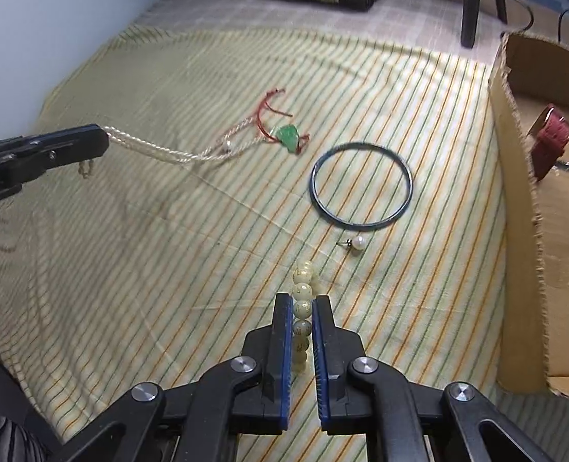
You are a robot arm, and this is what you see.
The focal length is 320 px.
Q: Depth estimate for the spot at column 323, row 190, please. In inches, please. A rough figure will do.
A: It's roughly 9 inches from the lens.
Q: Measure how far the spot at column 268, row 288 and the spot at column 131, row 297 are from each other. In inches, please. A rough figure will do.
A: Roughly 4 inches.
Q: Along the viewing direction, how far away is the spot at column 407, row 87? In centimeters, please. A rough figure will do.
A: 24 centimeters or so.
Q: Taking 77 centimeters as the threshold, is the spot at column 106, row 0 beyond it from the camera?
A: No
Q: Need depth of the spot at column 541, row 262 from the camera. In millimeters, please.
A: Its depth is about 108 millimeters.
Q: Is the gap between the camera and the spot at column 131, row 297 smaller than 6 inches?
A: No
